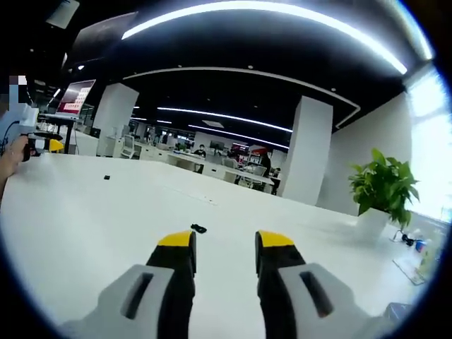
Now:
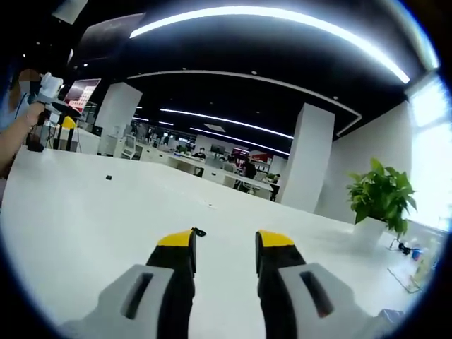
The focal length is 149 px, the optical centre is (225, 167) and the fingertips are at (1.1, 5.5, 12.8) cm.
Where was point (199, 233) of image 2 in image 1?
[199, 230]
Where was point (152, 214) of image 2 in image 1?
[151, 212]
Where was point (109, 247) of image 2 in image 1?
[108, 248]
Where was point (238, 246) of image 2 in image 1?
[239, 243]
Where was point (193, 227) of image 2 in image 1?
[193, 223]
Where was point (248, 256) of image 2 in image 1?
[248, 254]
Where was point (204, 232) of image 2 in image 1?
[204, 228]
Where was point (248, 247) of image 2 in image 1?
[248, 244]
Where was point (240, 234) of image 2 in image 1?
[240, 232]
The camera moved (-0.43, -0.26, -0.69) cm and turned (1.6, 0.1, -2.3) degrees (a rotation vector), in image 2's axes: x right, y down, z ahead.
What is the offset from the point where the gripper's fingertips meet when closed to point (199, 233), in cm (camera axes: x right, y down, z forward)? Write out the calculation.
Same point in image 1: (199, 230)
Lens distortion: small
Corrected for the turn = (199, 230) rotated by (-1.6, -0.1, 2.3) degrees = (196, 234)
Shift in x = 196 − 199 = -3 px, too small to triangulate
Depth by eye ≈ 28.9 cm
Right of the camera ≈ -5.5 cm
Down from the camera ≈ 13.9 cm
Offset = (right, down, depth) − fingertips = (-5.5, 13.9, 28.9) − (1.1, 5.5, 12.8) = (-6.6, 8.4, 16.1) cm
Between the fingers? no
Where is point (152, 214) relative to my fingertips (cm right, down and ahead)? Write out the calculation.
Same point in image 1: (151, 212)
Lens distortion: too large to triangulate
Depth by eye ≈ 29.8 cm
Right of the camera ≈ -16.7 cm
Down from the camera ≈ 10.6 cm
Offset = (right, down, depth) − fingertips = (-16.7, 10.6, 29.8) − (1.1, 5.5, 12.8) = (-17.8, 5.1, 17.0) cm
Between the fingers? no
